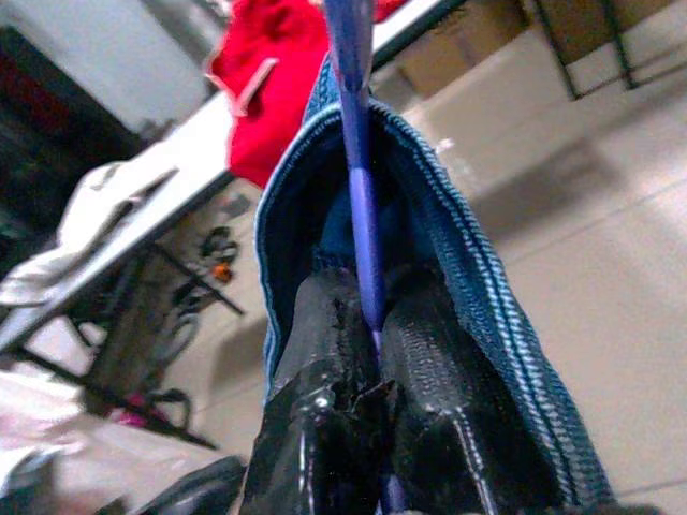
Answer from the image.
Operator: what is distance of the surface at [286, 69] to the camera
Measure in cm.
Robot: 65.7 cm.
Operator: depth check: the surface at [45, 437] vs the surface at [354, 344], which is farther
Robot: That's the surface at [45, 437].
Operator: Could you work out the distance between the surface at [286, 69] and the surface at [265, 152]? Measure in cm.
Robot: About 13.4 cm, straight-line.
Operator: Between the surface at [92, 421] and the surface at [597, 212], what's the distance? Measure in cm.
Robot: It's about 129.3 cm.
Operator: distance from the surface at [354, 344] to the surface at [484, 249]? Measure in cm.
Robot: roughly 3.3 cm
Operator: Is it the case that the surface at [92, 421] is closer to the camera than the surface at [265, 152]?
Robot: No.
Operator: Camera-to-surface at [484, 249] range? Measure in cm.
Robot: 8.3 cm from the camera.
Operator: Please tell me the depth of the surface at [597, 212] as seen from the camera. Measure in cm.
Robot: Roughly 100.8 cm.
